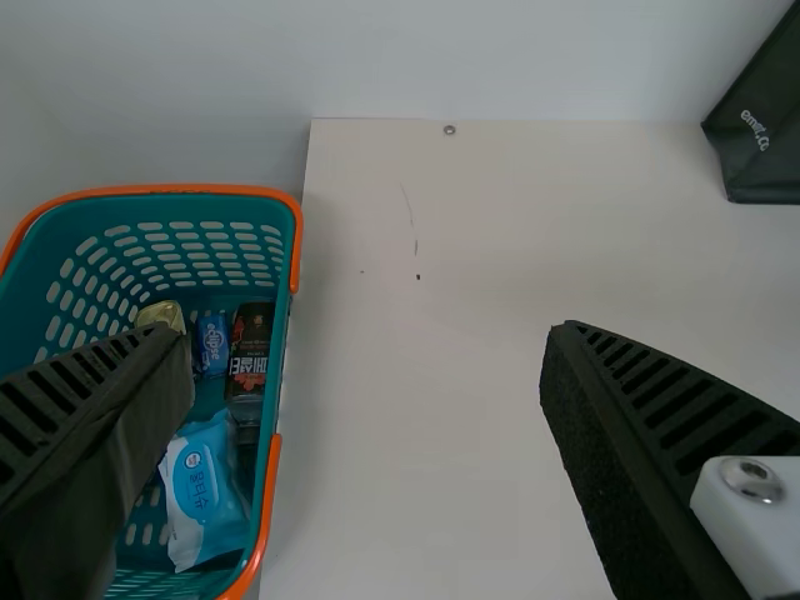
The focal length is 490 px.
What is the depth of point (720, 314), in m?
0.489
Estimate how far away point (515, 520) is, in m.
0.402
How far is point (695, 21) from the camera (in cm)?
49.2
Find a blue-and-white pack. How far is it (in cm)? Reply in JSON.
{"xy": [206, 518], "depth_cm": 47.1}
